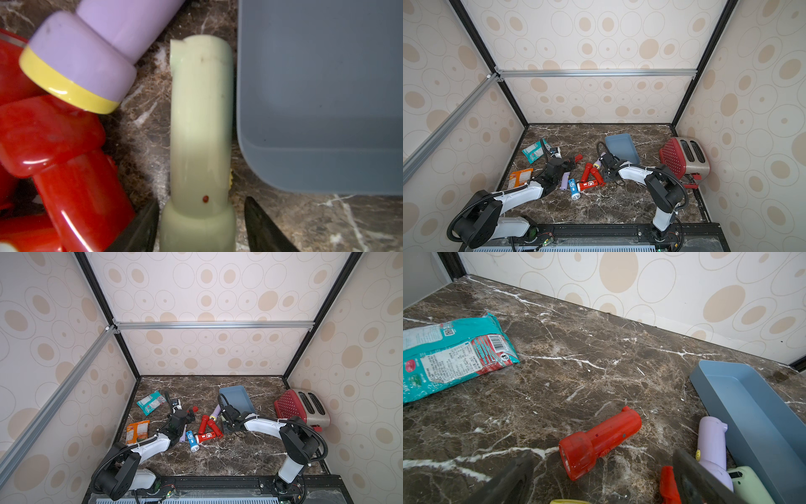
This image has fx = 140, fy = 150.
Which is nearer to us in this shot, the surface at (484,491) or the surface at (478,427)?
(a) the surface at (484,491) (b) the surface at (478,427)

a

How far is the surface at (457,478) from where the picture was taken?
(a) 0.16 metres (b) 0.07 metres

a

Give the 3D distance separating the surface at (519,355) and the red torch at (599,441).
(a) 0.21 metres (b) 0.35 metres

a

What's the z-distance of the surface at (596,417) from the camera?
(a) 0.36 metres (b) 0.15 metres (c) 0.24 metres

c

